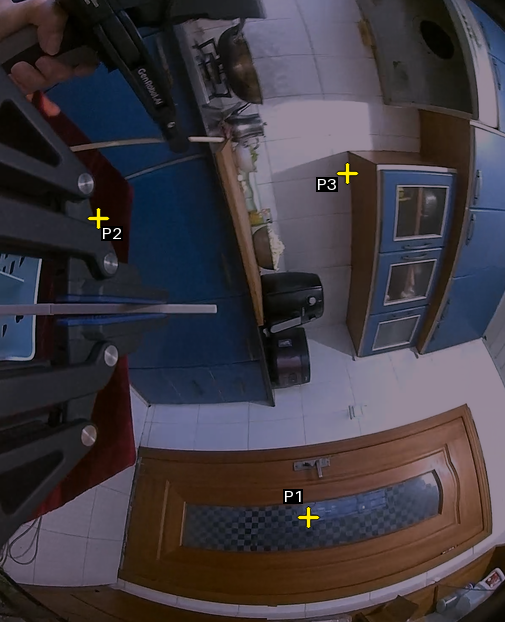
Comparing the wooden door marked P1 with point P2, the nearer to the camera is point P2.
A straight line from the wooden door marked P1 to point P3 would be 63 in long.
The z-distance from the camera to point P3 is 41 in.
